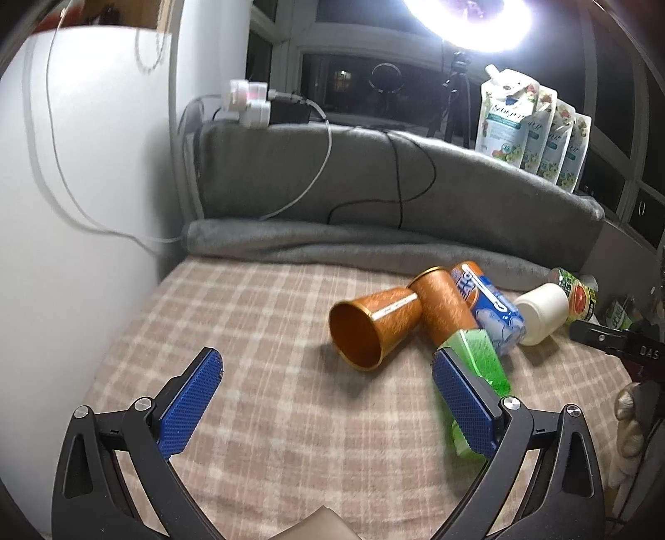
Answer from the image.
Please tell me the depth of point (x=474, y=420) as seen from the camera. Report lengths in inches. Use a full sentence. The camera is separated from point (x=474, y=420) by 2.6in.
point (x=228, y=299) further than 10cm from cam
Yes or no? yes
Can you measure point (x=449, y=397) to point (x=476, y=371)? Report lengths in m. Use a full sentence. From point (x=449, y=397) to point (x=476, y=371) it is 0.126m.
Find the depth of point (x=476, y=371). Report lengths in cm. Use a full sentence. Relative to the camera, point (x=476, y=371) sits at a depth of 18.1cm.
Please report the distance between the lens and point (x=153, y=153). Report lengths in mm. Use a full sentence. The z-distance from the camera to point (x=153, y=153) is 295mm.
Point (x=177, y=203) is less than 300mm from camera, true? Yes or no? no
